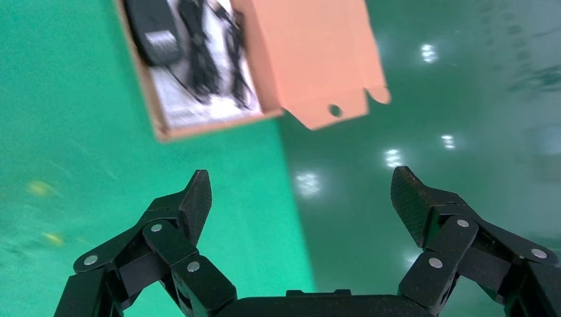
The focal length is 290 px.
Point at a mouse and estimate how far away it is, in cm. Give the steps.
Location: (149, 12)
Opposite edges: (132, 36), (174, 25)
Apparent size = √((174 - 132)² + (36 - 25)²) = 43 px
Real size ≈ 5.6 cm
Depth = focal length · real size / apparent size = 290 · 5.6 / 43 = 37.8 cm
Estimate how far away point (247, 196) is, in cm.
44.0
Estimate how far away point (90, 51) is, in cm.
37.1
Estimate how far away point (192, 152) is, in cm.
41.2
